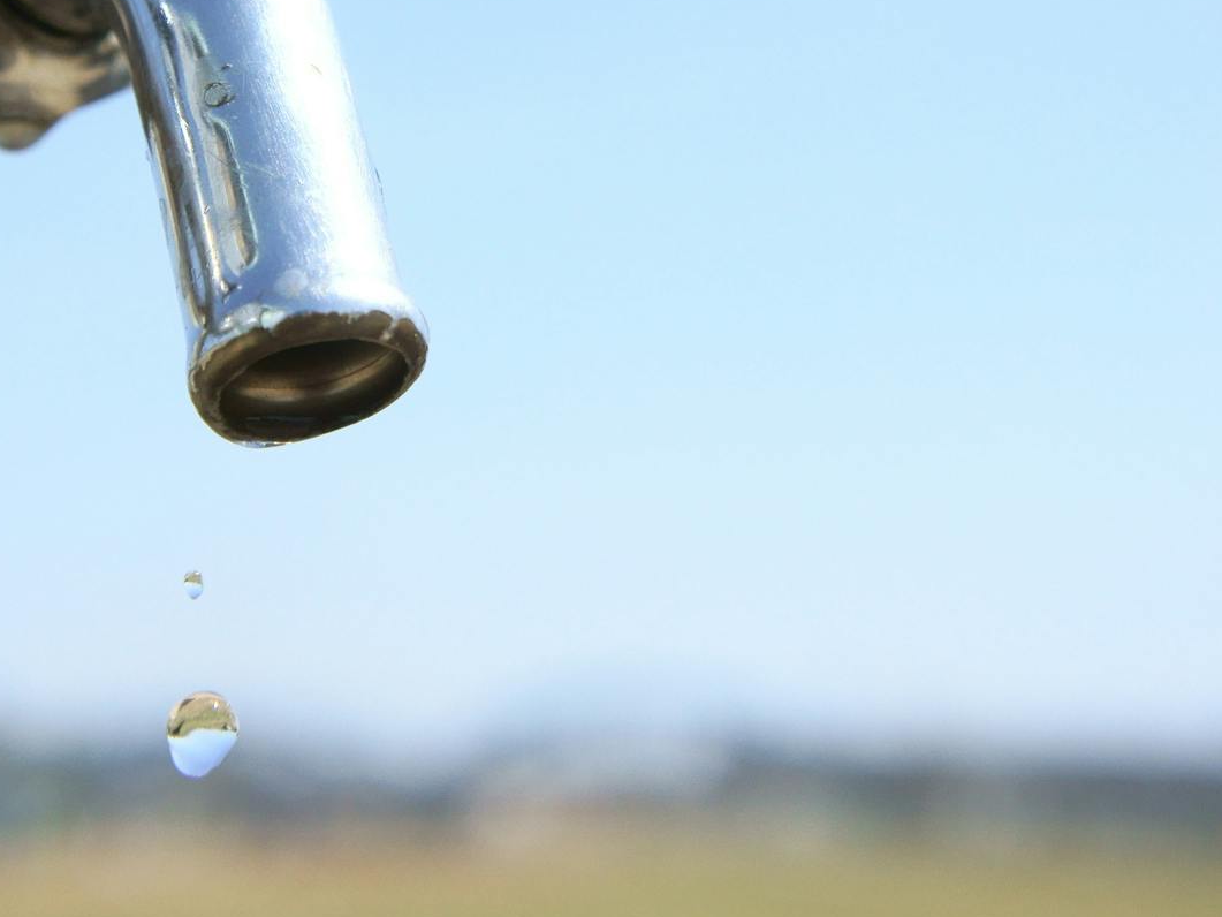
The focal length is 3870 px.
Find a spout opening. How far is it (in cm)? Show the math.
Location: (311, 391)
Edges: (219, 411), (412, 363)
Size in the image = √((412 - 219)² + (411 - 363)²) = 199 px
Real size ≈ 1.4 cm
Depth = focal length × real size / size in the image = 3870 × 1.4 / 199 = 27.2 cm
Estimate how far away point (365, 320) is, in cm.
27.0
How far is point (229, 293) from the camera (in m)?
0.27
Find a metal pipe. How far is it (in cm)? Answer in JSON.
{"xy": [221, 121], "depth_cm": 28.6}
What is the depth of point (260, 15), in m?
0.29
